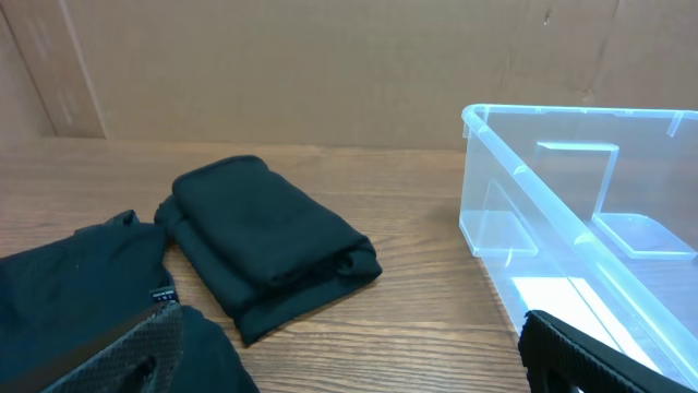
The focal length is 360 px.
point column 421, row 59 depth from viewpoint	54.7 centimeters.
estimated depth of the brown cardboard wall at pixel column 328, row 66	55.4 centimeters.
point column 575, row 92 to point column 216, row 170 depth separation	15.8 centimeters.
3D dist the brown cardboard wall at pixel column 328, row 66 to point column 575, row 92	40.1 centimeters.
range offset point column 170, row 107 behind point column 646, row 214	16.3 centimeters.
point column 540, row 129 depth from viewpoint	38.1 centimeters.
